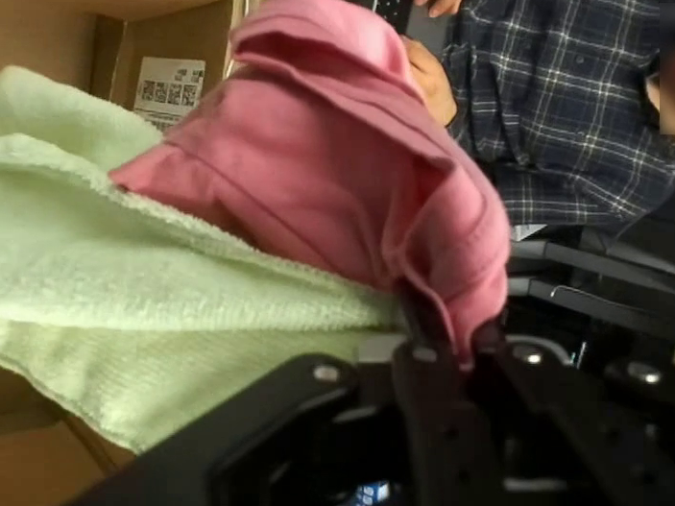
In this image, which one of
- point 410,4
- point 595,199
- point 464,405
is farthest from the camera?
point 595,199

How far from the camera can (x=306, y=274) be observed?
0.519 ft

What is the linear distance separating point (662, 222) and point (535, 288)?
1.727 ft

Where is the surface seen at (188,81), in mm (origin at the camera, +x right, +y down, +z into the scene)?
(-125, -145, 582)

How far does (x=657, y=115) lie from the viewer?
1150 millimetres

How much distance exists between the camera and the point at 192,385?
15.9 cm

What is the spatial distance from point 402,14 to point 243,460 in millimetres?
1006

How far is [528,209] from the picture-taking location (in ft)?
3.69

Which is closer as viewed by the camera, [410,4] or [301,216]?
[301,216]

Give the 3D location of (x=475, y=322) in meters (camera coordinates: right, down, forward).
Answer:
(0.028, 0.014, 0.147)

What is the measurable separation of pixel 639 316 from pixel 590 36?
159.0cm

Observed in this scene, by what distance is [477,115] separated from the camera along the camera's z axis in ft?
3.87

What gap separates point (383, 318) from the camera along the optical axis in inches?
6.18

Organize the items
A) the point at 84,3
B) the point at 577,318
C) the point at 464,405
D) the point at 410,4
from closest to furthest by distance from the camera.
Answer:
the point at 464,405 < the point at 84,3 < the point at 410,4 < the point at 577,318

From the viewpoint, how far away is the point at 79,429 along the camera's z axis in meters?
0.70

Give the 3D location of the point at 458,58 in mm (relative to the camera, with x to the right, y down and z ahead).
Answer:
(195, -316, 1138)

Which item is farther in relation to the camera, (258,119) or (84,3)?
(84,3)

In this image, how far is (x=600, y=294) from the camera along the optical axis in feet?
9.04

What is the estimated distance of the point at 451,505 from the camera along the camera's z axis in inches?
3.33

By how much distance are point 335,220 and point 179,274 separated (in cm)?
3.8

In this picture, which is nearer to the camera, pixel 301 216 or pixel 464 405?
pixel 464 405

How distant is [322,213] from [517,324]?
2.81 metres

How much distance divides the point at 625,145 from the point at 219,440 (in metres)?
1.17
